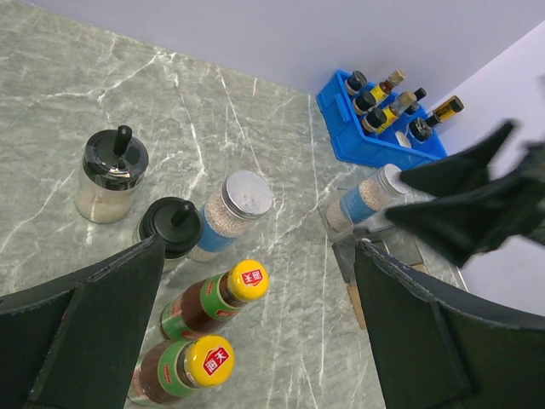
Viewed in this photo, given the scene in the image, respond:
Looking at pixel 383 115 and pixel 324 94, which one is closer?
pixel 383 115

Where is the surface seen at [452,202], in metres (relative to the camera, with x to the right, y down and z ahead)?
(0.146, -0.003, 0.266)

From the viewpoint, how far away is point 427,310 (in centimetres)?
8.0

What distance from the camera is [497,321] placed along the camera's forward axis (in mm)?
61

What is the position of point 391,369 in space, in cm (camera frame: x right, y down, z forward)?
(3.8, 5.1, 10.3)

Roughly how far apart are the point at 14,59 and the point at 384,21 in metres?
0.64

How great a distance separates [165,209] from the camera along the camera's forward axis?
0.34 metres

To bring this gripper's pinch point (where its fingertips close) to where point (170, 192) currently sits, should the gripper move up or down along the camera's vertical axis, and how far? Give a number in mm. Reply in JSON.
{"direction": "up", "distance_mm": 37}

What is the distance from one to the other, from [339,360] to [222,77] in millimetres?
552

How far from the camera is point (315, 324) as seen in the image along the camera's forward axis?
51.0cm

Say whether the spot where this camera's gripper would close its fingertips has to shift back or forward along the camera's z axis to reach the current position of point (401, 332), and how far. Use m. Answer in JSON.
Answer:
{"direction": "back", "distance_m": 0.054}

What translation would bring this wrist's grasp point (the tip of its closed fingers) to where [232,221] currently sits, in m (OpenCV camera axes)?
(-0.038, -0.001, 0.222)

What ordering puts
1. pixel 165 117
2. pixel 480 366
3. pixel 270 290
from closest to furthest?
pixel 480 366 < pixel 270 290 < pixel 165 117

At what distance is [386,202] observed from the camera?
0.55 metres

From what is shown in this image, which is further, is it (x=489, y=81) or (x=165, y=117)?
(x=489, y=81)

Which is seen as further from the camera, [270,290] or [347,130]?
[347,130]

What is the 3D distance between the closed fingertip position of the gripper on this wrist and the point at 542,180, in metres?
0.21

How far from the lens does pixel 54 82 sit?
46.3cm

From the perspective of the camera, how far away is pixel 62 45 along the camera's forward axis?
0.50 m

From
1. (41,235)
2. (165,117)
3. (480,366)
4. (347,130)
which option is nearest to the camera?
(480,366)

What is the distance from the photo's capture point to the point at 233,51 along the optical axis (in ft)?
2.16

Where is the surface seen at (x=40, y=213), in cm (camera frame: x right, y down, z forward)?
(-26.6, 0.8, 37.9)

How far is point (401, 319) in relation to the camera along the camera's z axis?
9.6 cm

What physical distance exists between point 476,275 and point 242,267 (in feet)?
2.59

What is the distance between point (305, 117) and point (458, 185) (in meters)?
0.46

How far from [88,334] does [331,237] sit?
55.5 centimetres

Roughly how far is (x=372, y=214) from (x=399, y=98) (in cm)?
32.0
